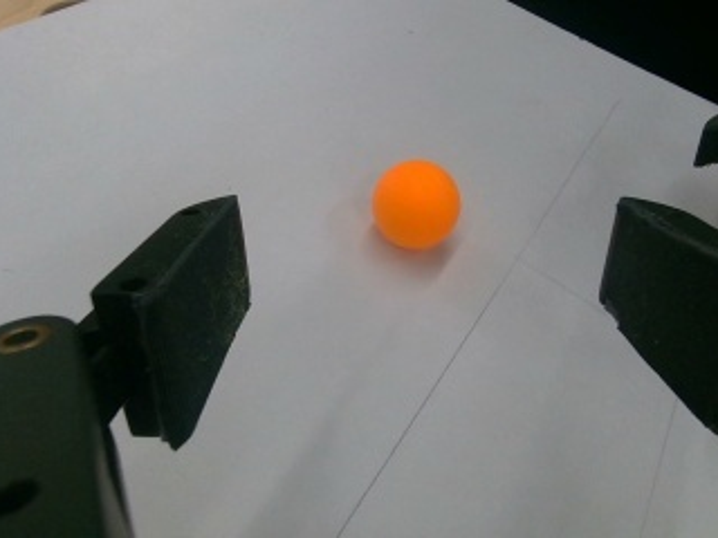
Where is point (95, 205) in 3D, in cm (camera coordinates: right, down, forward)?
(-11.5, -2.8, 22.2)

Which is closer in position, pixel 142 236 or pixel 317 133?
pixel 142 236

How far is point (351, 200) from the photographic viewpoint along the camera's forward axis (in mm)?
247

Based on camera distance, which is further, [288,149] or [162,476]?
[288,149]

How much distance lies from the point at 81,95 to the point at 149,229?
0.326 feet

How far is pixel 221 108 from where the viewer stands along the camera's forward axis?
0.271 metres

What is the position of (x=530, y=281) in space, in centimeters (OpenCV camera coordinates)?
(8.4, 0.6, 23.3)

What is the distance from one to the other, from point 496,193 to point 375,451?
15.7 cm

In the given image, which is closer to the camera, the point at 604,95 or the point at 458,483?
the point at 458,483

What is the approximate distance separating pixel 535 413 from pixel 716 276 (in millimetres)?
135

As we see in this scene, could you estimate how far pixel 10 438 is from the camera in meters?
0.054

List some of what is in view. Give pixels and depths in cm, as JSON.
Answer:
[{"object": "ball", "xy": [413, 202], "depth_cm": 20.4}]

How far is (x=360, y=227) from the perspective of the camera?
0.237 metres

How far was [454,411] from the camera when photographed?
19.0 centimetres

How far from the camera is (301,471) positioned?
17.0cm

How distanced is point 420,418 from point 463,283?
70 mm

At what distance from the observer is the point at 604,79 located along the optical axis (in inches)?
14.07

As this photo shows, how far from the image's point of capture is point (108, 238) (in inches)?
8.40
